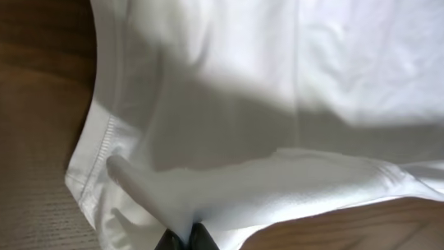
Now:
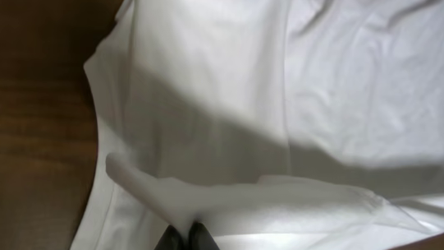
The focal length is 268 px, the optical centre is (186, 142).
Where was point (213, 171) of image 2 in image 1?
[216, 99]
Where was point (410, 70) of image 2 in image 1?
[433, 10]
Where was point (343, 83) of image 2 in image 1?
[359, 19]
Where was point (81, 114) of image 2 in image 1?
[79, 26]
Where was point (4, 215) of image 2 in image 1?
[1, 126]
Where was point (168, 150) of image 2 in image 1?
[170, 72]
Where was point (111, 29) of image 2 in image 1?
out of view
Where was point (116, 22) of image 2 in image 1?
out of view
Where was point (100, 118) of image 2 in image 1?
[99, 33]
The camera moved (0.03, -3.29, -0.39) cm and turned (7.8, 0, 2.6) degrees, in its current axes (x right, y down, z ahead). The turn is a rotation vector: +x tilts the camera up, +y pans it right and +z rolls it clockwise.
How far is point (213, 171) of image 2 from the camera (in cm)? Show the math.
Same point in image 1: (216, 99)
Lens distortion: small
Without the rotation = (216, 99) rotated by (-7.8, 0, -2.6) degrees = (214, 135)
Parallax in y = 135 - 171 = -36 px
Pixels from centre = 135 - 142 = -7 px
Depth = (focal length · move down - pixels from centre · move ahead) / parallax = (268 · (-3.29) - (-7) · (-0.39)) / (-36) = (-881.72 - 2.73) / (-36) = -884.45 / (-36) = 24.6 cm
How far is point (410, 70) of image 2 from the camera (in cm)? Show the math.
Same point in image 1: (433, 10)
Lens distortion: small
Without the rotation = (433, 10) rotated by (-7.8, 0, -2.6) degrees = (414, 43)
Parallax in y = 43 - 70 = -27 px
Pixels from centre = 43 - 142 = -99 px
Depth = (focal length · move down - pixels from centre · move ahead) / parallax = (268 · (-3.29) - (-99) · (-0.39)) / (-27) = (-881.72 - 38.61) / (-27) = -920.33 / (-27) = 34.1 cm
